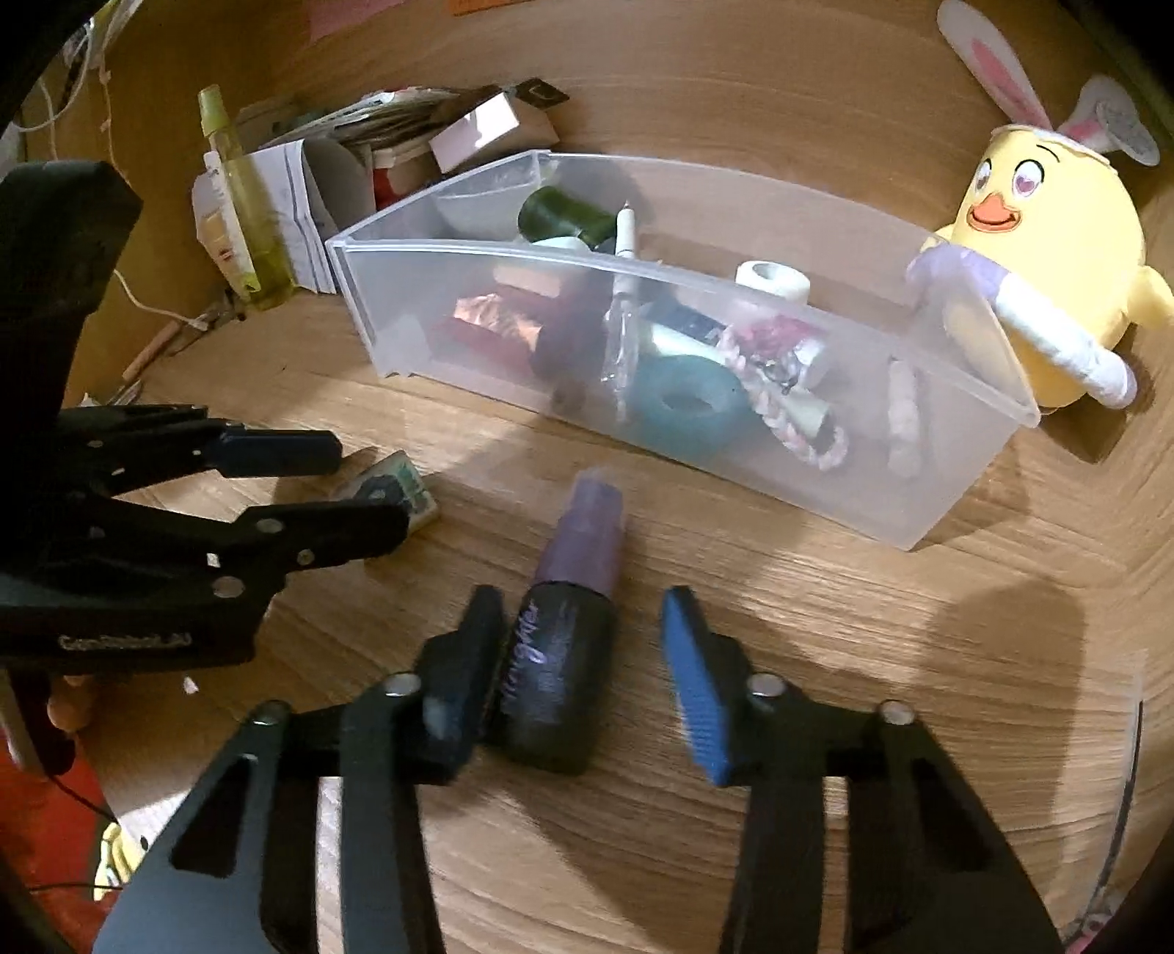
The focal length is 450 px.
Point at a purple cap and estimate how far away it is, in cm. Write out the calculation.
Position in the image: (580, 555)
Opposite edges: (557, 525), (622, 538)
Size in the image = sqrt((622 - 557)^2 + (538 - 525)^2) = 66 px
True size ≈ 1.9 cm
Depth = focal length * true size / size in the image = 450 * 1.9 / 66 = 13.0 cm
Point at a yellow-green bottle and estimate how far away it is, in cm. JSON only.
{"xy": [250, 223], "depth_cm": 24.6}
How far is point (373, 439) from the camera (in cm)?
18.4
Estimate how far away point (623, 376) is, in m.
0.145
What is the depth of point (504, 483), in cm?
16.3
